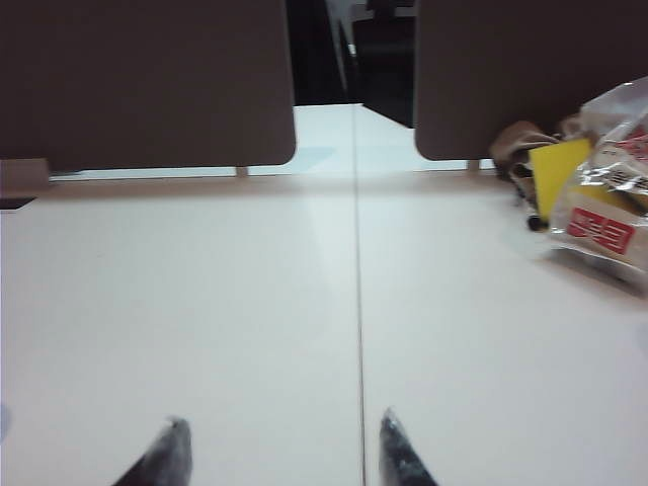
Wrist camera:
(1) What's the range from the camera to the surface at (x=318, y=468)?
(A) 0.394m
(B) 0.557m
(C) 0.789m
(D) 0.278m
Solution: D
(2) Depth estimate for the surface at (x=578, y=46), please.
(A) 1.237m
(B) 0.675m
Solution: B
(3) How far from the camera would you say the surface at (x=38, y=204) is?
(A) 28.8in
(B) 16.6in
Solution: A
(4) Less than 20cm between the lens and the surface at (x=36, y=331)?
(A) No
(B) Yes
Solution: A
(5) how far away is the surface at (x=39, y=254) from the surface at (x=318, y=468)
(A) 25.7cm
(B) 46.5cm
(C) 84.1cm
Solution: B
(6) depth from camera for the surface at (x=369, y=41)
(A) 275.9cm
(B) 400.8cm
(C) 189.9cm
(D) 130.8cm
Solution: A
